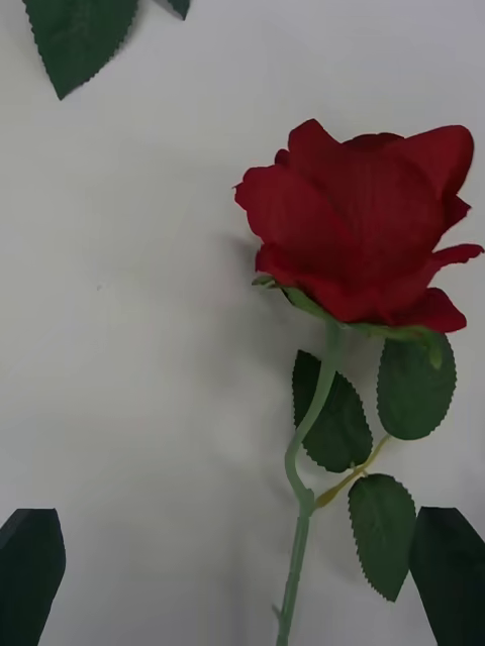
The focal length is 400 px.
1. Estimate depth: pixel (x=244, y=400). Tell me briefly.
0.190 m, roughly.
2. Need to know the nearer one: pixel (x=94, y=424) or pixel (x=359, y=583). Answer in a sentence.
It's pixel (x=94, y=424).
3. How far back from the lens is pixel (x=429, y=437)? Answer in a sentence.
It's roughly 0.213 m from the lens.
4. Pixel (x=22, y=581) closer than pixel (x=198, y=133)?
yes
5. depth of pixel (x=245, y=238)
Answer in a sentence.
The camera is 0.184 m from pixel (x=245, y=238).
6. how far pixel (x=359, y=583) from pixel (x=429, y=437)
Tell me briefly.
Roughly 0.087 m in a straight line.
